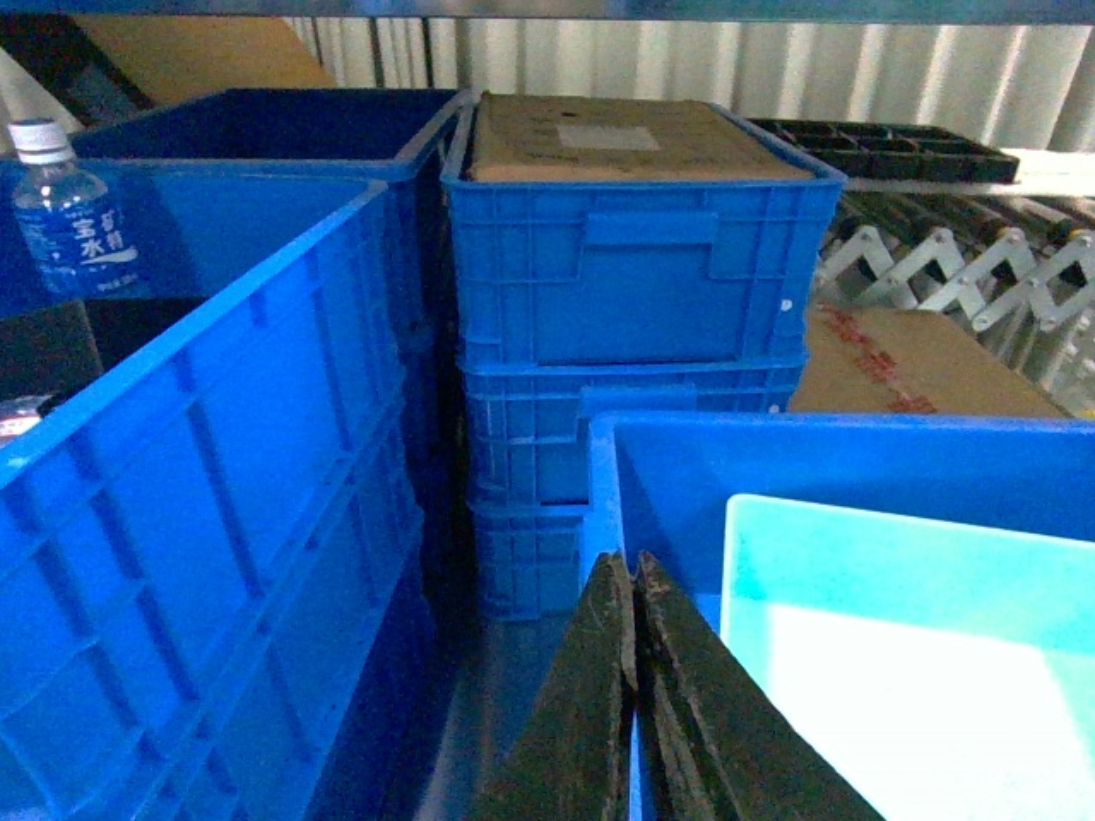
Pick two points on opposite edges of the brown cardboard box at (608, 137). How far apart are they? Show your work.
True size ≈ 28.3 cm
Edge pixels: (476, 137), (751, 137)
Size in the image = 751 − 476 = 275 px
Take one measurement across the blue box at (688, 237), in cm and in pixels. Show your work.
True size ≈ 30.3 cm
Edge pixels: (454, 237), (822, 237)
Size in the image = 822 − 454 = 368 px
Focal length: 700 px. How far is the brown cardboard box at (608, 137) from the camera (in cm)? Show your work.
Depth = focal length × true size / size in the image = 700 × 28.3 / 275 = 72.0 cm
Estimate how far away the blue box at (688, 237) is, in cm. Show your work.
Depth = focal length × true size / size in the image = 700 × 30.3 / 368 = 57.6 cm
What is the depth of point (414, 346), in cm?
61.2
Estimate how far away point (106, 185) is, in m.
0.537
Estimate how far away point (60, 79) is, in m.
0.923
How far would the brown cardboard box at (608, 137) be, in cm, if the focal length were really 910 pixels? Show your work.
Depth = focal length × true size / size in the image = 910 × 28.3 / 275 = 93.6 cm
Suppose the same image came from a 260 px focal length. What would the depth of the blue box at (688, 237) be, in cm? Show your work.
Depth = focal length × true size / size in the image = 260 × 30.3 / 368 = 21.4 cm
